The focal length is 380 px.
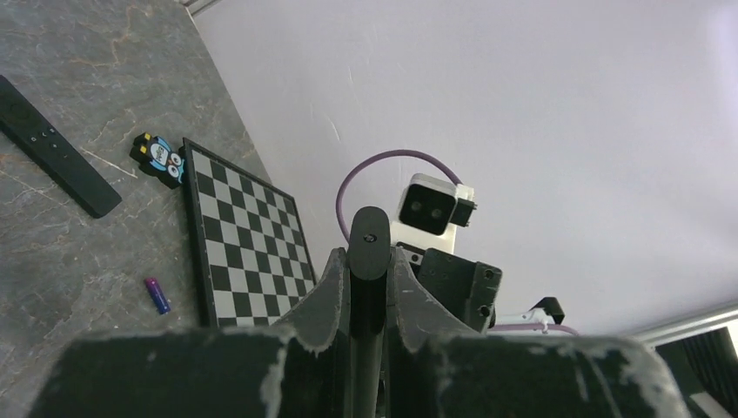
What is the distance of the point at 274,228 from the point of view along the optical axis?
0.690 m

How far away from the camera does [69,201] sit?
0.369 m

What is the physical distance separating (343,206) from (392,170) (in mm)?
136

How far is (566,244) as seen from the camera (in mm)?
775

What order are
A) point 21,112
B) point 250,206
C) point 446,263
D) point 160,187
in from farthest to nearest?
1. point 250,206
2. point 160,187
3. point 21,112
4. point 446,263

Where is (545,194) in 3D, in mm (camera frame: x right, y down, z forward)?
(346, -31, 762)

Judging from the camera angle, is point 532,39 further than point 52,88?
Yes

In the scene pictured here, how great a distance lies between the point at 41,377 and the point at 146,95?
1.279 ft

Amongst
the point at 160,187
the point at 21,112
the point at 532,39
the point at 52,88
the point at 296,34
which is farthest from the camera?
the point at 296,34

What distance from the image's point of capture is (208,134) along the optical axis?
0.645 m

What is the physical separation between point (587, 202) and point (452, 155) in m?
0.286

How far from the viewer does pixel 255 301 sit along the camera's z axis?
550 millimetres

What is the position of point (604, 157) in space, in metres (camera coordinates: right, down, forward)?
(0.449, -0.104, 0.731)

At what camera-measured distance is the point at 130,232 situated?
42.1 cm

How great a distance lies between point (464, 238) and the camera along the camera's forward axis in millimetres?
802

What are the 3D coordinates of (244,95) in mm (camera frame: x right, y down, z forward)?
(-281, -248, 810)

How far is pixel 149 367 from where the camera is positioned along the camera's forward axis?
0.035 meters

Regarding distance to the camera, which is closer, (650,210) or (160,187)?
(160,187)

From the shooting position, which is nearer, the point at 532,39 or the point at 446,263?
the point at 446,263

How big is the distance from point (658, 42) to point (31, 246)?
95.3cm

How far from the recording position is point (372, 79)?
30.33 inches

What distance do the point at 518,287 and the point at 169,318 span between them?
0.665m

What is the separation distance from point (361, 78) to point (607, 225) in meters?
0.582
